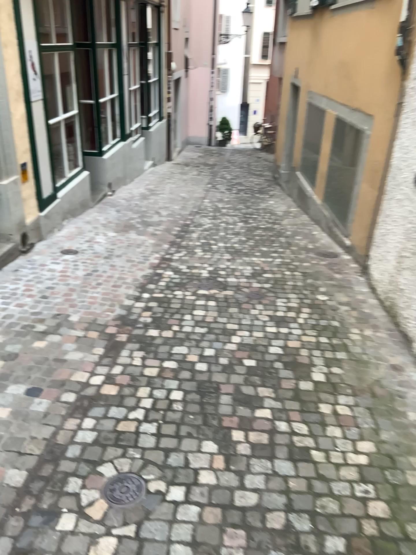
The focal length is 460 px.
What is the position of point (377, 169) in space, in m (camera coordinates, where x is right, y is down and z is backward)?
(1.50, -0.90, -4.09)

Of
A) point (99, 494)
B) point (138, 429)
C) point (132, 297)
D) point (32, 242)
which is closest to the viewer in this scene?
point (99, 494)

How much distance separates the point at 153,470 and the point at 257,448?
51 centimetres

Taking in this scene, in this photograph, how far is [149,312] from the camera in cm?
361

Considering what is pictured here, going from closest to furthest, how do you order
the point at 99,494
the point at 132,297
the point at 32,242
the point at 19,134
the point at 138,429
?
the point at 99,494, the point at 138,429, the point at 132,297, the point at 19,134, the point at 32,242

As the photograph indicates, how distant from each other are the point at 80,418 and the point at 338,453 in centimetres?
130

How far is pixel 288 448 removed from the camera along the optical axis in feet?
7.41

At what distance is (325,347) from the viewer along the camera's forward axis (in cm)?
323

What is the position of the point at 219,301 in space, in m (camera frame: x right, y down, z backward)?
(0.10, 0.25, -3.86)

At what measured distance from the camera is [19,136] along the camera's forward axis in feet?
14.2

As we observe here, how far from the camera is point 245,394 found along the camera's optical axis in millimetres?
2670

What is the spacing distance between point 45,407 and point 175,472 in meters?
0.82

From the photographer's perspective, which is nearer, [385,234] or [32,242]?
[385,234]

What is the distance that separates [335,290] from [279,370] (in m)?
1.51

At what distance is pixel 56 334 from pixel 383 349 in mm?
2266

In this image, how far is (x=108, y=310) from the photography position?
3.59 m

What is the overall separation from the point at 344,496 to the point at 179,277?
263 cm

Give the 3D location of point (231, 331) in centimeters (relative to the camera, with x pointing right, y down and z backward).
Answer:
(18, 44, -338)

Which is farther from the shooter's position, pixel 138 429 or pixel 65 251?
pixel 65 251

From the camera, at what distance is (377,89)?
4191mm

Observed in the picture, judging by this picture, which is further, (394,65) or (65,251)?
(65,251)

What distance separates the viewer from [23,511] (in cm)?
185

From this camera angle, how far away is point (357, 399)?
2.66m
